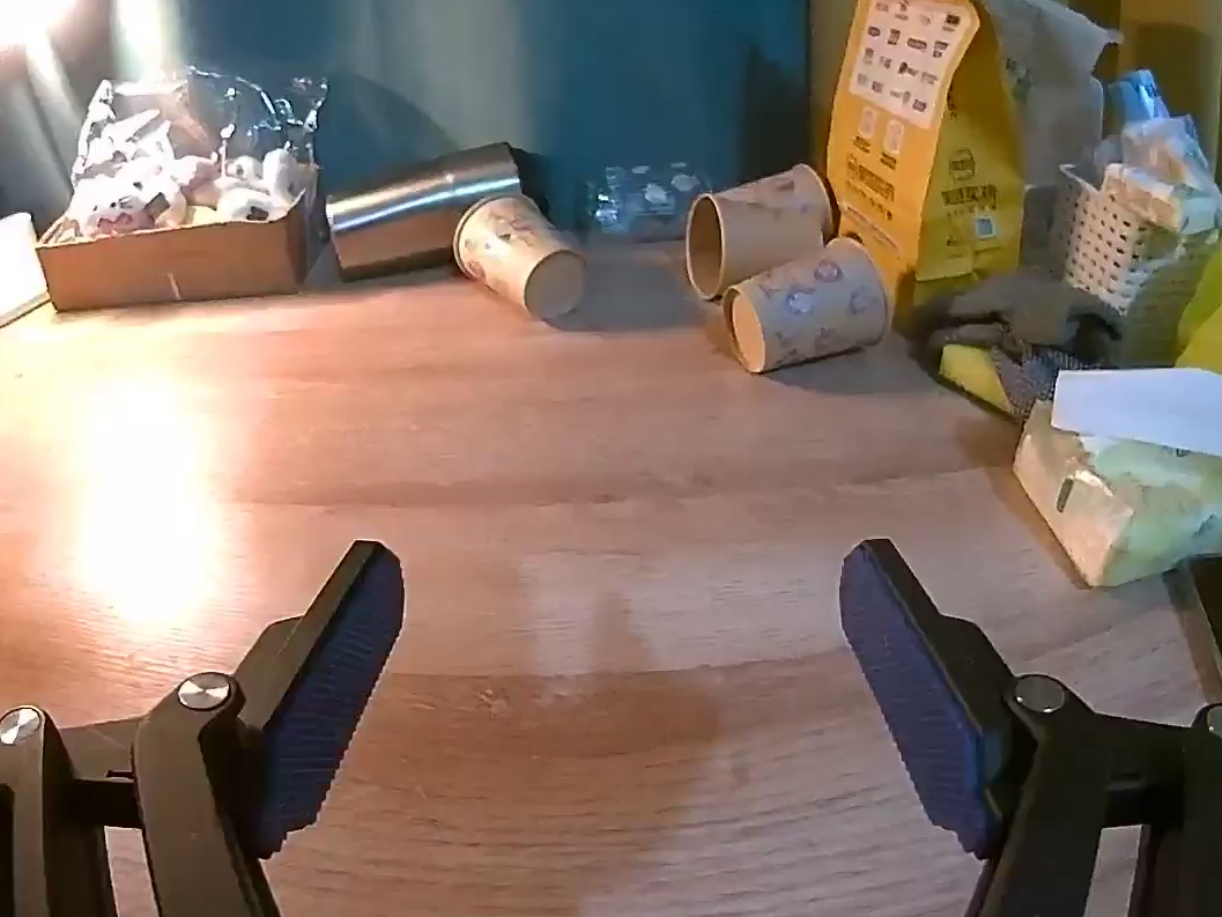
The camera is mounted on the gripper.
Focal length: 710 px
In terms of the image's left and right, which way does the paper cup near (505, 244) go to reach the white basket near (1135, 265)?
Right.
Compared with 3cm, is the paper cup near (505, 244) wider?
Yes.
